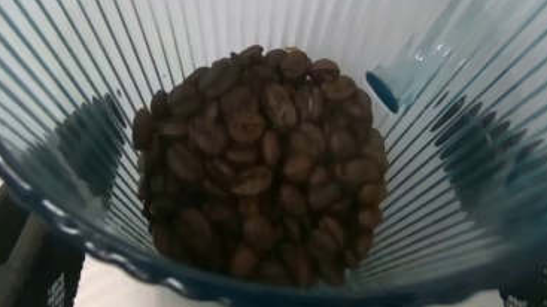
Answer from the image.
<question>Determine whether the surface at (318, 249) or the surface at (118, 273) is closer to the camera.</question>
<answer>the surface at (318, 249)</answer>
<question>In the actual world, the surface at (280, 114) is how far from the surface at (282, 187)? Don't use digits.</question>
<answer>two centimetres</answer>
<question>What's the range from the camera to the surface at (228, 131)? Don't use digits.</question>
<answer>eleven centimetres</answer>
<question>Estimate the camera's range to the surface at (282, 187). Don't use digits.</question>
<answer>eleven centimetres</answer>
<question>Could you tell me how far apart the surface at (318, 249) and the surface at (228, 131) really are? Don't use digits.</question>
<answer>three centimetres</answer>
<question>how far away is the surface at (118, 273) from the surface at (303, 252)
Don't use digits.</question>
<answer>seven centimetres</answer>
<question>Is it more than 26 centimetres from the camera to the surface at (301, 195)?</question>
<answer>no</answer>
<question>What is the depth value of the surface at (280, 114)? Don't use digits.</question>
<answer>twelve centimetres</answer>
